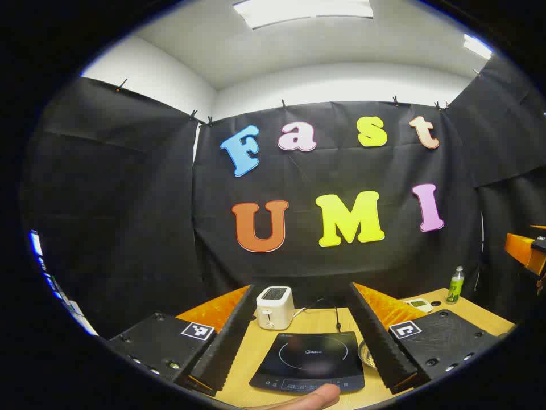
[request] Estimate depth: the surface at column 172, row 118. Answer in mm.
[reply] 904 mm
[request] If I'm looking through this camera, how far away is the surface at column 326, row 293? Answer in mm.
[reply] 782 mm
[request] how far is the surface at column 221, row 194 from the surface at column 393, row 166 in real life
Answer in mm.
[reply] 983 mm
